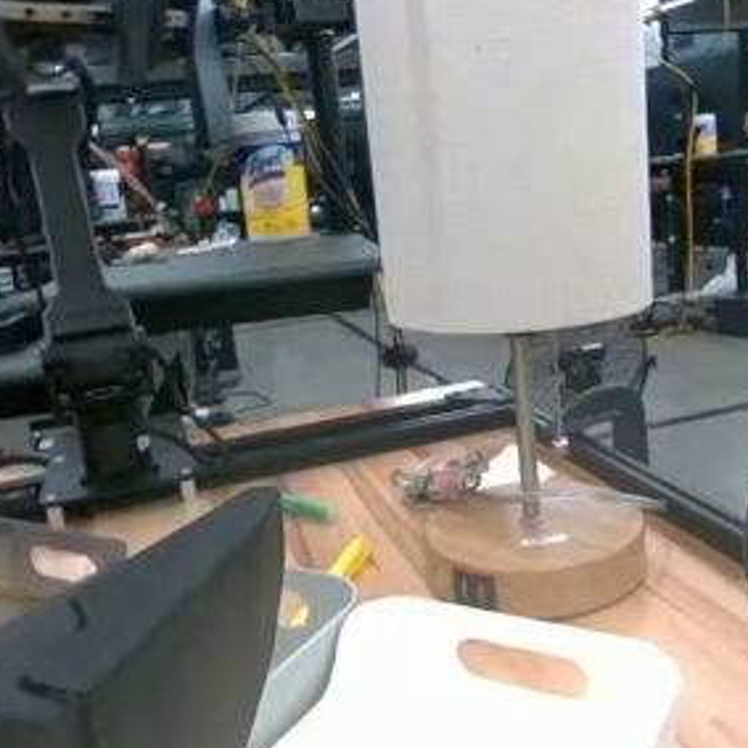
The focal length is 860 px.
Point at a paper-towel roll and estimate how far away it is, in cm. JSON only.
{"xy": [503, 54], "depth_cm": 39.5}
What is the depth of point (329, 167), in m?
1.501
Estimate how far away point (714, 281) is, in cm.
537.1
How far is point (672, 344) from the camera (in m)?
4.798
